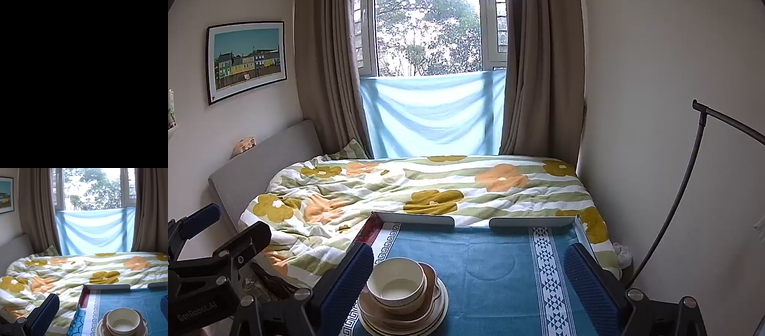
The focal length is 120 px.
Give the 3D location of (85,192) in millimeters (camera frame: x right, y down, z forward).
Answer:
(-13, -881, 1648)

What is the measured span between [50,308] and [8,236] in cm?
163.5

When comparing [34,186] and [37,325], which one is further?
[34,186]

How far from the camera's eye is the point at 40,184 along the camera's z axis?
1604 mm

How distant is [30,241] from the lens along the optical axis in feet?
5.804

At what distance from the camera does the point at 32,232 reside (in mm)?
1755

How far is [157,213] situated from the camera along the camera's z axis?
1266 mm

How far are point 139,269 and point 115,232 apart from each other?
696 mm

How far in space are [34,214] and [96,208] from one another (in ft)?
3.194

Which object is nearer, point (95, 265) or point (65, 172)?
point (95, 265)

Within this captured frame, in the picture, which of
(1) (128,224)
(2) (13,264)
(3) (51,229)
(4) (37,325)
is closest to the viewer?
(4) (37,325)

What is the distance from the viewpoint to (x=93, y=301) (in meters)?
0.588

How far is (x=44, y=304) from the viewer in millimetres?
100

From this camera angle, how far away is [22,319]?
0.079 metres

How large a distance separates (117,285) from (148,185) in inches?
50.84

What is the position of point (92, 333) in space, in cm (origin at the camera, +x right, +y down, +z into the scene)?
(1.6, 32.8, 40.5)

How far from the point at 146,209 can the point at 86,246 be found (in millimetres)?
977

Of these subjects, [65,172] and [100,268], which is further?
[65,172]

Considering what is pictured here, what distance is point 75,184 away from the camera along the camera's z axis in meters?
1.651

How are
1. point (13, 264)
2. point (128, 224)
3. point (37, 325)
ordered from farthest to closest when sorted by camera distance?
point (128, 224) > point (13, 264) > point (37, 325)

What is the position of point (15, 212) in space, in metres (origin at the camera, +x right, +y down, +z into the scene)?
(-1.114, -0.628, 1.605)

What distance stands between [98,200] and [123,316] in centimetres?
159.9

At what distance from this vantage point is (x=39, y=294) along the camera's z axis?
95.8 centimetres
